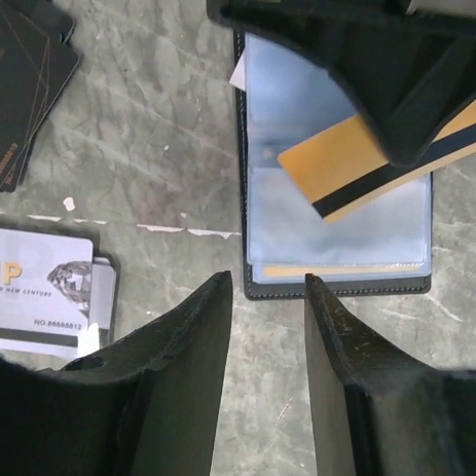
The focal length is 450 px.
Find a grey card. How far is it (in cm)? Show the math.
Position in the image: (6, 278)
Endpoints: (1, 327), (11, 231)
Apparent span = √((11 − 1)² + (327 − 231)²) = 97 px
Actual span ≈ 5.3 cm
Distance from the camera = focal length × actual span / apparent span = 450 × 5.3 / 97 = 24.6 cm
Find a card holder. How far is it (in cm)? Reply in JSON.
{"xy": [385, 280], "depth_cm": 25.1}
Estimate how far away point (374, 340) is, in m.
0.090
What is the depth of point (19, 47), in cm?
21.6
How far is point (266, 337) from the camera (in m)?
0.255
